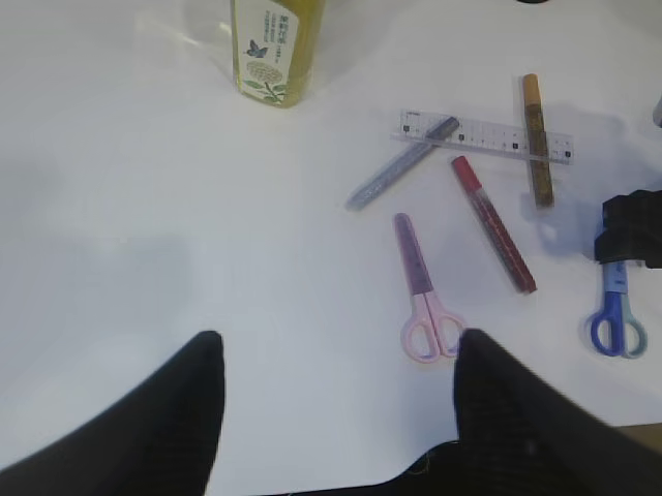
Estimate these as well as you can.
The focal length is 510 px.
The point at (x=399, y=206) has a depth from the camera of 43 cm.
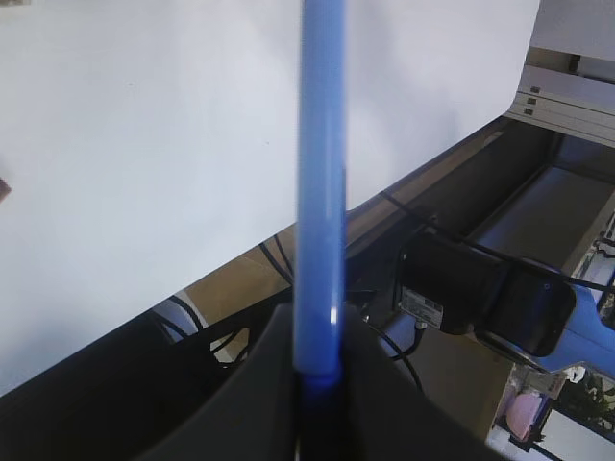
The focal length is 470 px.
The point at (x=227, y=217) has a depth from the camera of 32 cm.
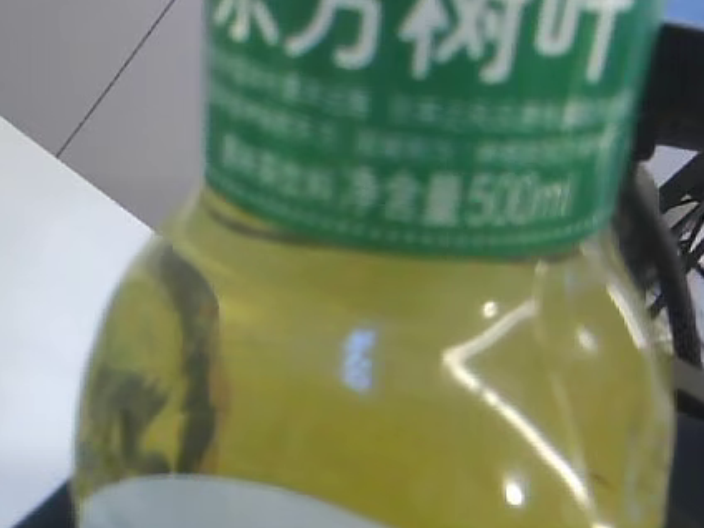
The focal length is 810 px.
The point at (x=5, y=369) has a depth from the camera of 48 cm.
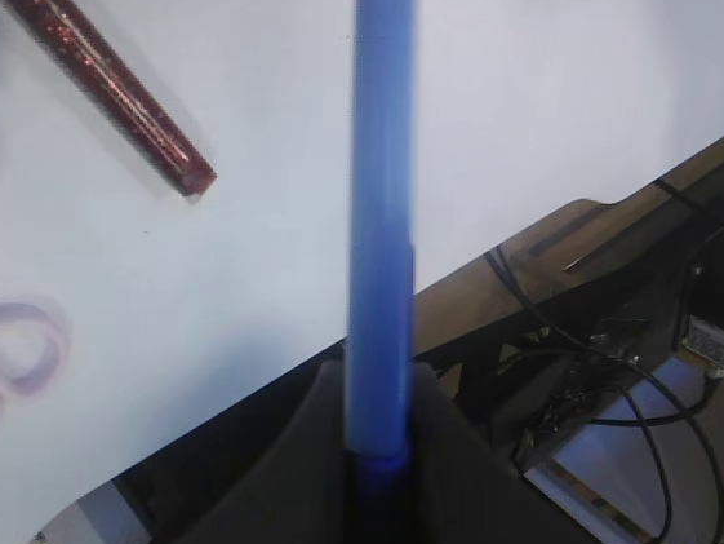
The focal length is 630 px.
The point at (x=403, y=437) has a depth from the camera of 8 cm.
